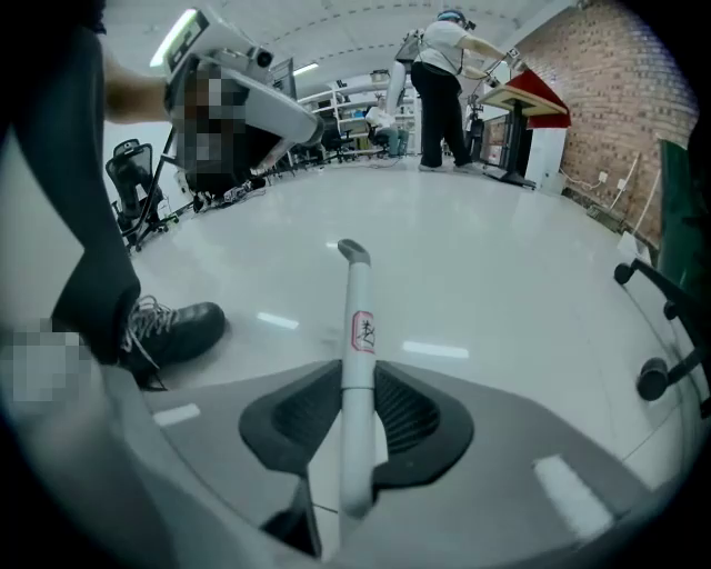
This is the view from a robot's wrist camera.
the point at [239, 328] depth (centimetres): 23
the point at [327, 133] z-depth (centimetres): 265
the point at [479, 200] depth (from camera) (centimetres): 57
